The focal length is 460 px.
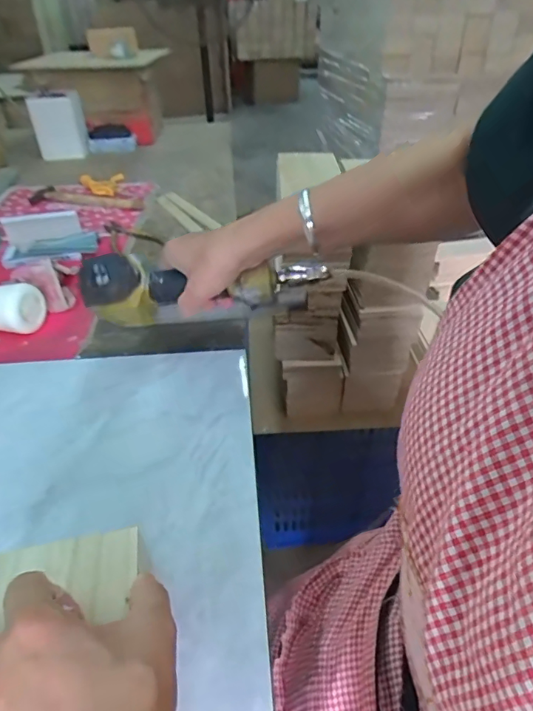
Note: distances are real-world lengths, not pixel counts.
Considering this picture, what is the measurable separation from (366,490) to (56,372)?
0.738 metres

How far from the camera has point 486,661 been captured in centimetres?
12.9

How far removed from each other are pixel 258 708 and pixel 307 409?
22.42 inches

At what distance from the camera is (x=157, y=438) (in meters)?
0.461

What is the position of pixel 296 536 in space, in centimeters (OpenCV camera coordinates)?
(6.9, 42.2, 108.6)

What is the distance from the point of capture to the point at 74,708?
0.649ft

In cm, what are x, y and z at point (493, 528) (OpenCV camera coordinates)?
(7.1, 5.4, 14.6)

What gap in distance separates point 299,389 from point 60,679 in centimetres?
63.5

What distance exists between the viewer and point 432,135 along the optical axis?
188.0cm

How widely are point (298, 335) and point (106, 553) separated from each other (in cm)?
51.1

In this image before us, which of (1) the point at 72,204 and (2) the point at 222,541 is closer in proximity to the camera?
(2) the point at 222,541

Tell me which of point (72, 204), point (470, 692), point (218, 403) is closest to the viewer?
point (470, 692)

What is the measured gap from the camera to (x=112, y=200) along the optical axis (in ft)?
3.236

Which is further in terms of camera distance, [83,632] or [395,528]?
[395,528]

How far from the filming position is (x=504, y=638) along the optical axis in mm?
123

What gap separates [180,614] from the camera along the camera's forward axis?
33.5 centimetres

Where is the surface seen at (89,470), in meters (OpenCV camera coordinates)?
(-0.162, 0.106, 0.430)

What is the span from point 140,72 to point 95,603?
1.337m

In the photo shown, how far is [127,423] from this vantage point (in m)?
0.477

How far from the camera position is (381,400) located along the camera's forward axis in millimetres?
841

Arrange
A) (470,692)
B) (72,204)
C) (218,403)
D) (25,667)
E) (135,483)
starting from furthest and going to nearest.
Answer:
(72,204)
(218,403)
(135,483)
(25,667)
(470,692)

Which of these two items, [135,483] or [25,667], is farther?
[135,483]

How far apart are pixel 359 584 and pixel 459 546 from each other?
24.6cm
